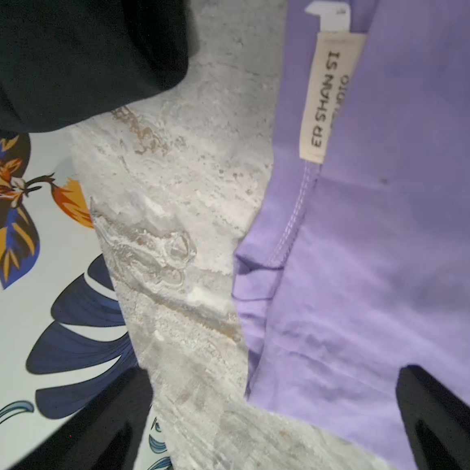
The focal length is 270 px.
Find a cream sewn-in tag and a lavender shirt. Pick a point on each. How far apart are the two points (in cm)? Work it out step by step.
Cream sewn-in tag: at (340, 46), depth ≈ 9.2 cm
Lavender shirt: at (468, 249), depth ≈ 9.6 cm
Difference in the image plane ≈ 7.9 cm
Depth difference = 9.6 - 9.2 = 0.4 cm
Distance = sqrt(difference in the image plane^2 + depth difference^2) = sqrt(7.9^2 + 0.4^2) = 7.9 cm
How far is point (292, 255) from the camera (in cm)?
13.3
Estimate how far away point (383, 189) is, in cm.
10.2
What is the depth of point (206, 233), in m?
0.158
